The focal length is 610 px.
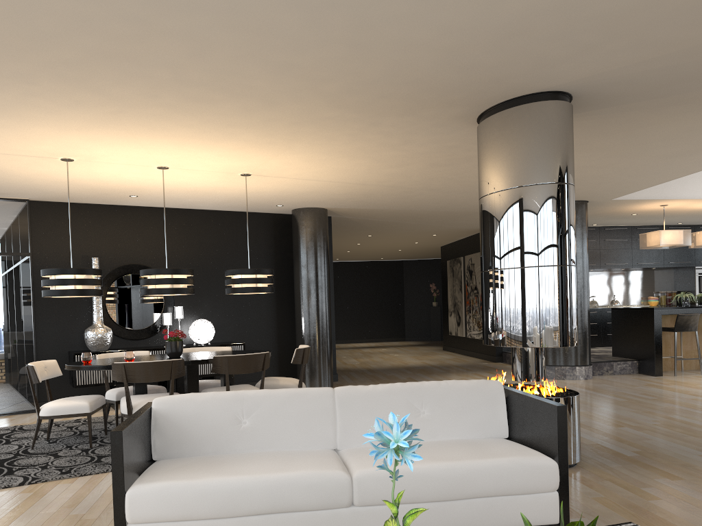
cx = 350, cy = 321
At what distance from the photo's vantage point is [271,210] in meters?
9.22

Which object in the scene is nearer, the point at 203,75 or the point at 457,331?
the point at 203,75

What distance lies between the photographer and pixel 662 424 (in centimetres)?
586

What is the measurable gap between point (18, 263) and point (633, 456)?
7322 mm

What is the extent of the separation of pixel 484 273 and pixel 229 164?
2944 millimetres

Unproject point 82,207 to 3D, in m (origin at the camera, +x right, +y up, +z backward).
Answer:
(-3.59, 1.52, -8.09)

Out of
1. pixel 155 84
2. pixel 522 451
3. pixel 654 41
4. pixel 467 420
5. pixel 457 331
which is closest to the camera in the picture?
pixel 522 451

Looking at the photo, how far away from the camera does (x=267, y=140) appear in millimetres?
5362

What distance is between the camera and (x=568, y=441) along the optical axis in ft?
14.4

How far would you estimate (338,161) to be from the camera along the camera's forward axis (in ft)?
20.5

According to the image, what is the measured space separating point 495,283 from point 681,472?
186 centimetres

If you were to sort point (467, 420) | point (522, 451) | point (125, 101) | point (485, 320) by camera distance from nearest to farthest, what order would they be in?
point (522, 451), point (467, 420), point (125, 101), point (485, 320)

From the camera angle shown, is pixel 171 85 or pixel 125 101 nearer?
pixel 171 85

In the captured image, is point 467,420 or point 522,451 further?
point 467,420

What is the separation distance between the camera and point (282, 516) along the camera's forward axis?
2.64 meters

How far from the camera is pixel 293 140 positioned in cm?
539

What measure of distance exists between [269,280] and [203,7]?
12.4 ft

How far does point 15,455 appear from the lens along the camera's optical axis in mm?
5324

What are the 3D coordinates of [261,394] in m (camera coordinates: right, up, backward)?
(-0.48, -0.40, -3.24)

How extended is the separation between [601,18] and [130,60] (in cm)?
267

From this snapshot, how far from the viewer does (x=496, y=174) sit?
4.62 m

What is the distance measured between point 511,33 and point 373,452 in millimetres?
2845

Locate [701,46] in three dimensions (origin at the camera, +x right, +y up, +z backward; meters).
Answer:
(2.11, 1.65, -3.64)
